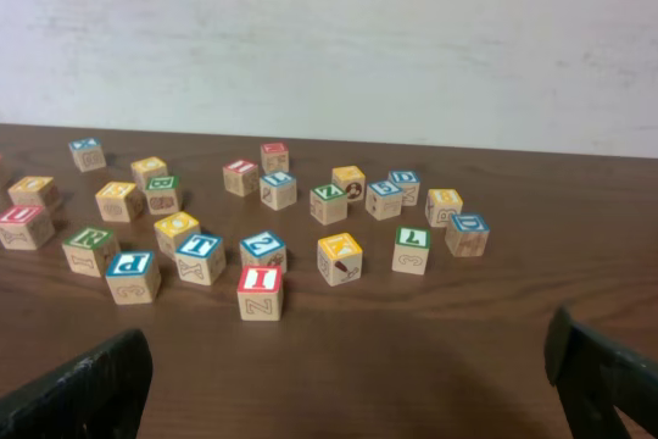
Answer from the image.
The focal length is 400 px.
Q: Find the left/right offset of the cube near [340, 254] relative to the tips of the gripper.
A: left: 0.4 cm
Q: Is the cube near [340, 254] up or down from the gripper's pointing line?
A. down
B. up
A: A
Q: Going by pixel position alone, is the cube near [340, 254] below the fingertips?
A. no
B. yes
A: A
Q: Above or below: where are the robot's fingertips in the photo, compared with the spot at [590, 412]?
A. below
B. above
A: B
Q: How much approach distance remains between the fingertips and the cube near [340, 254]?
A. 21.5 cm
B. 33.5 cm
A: A
